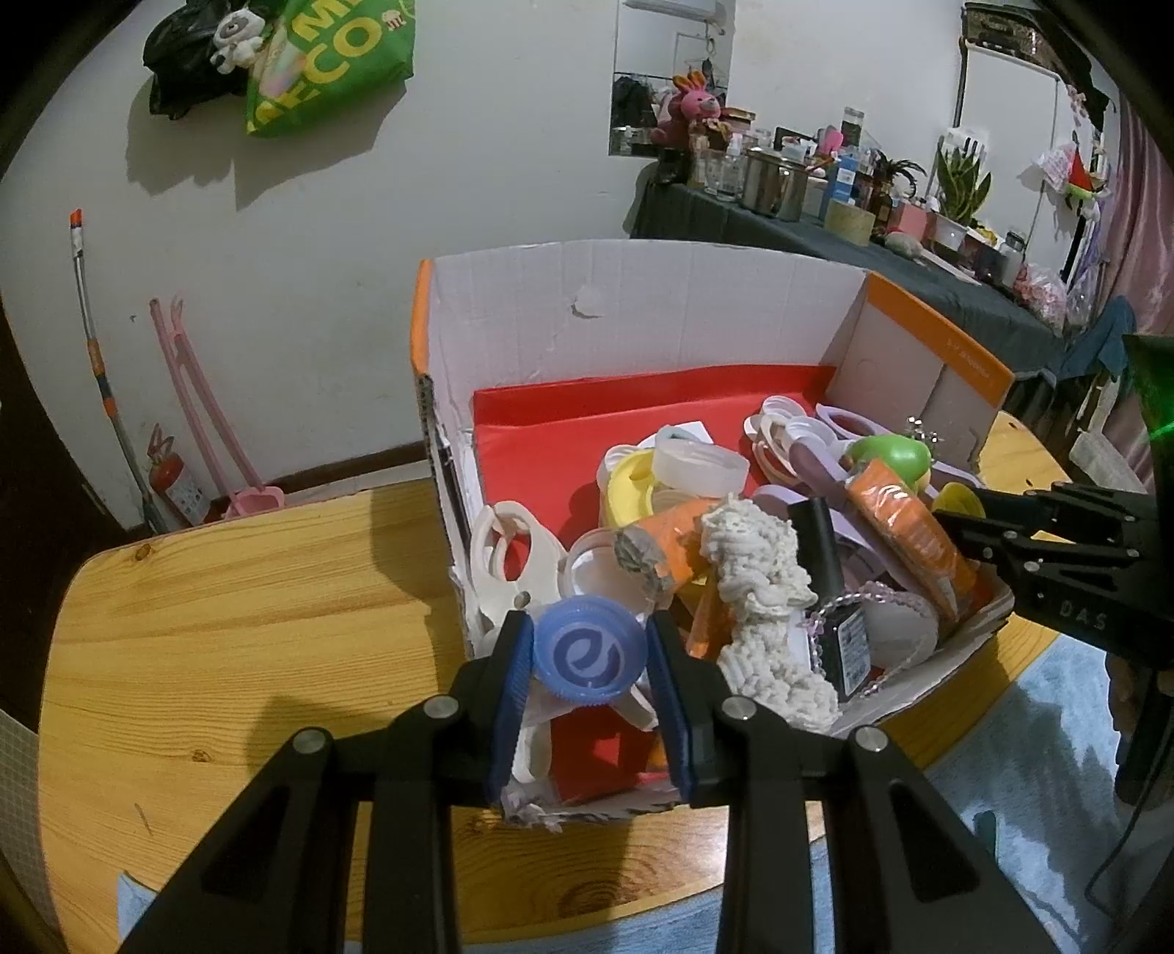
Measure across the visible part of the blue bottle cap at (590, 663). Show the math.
True size: about 3.1 cm
Opposite edges: (590, 595), (590, 706)
Size in pixels = 706 - 595 = 111 px
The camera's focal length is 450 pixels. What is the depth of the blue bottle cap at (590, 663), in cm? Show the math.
Depth = focal length * true size / size in pixels = 450 * 3.1 / 111 = 12.6 cm
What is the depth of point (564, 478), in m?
0.236
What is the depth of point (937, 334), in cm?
19.2
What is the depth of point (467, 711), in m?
0.075
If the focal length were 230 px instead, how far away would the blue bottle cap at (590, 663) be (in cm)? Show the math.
Depth = focal length * true size / size in pixels = 230 * 3.1 / 111 = 6.4 cm
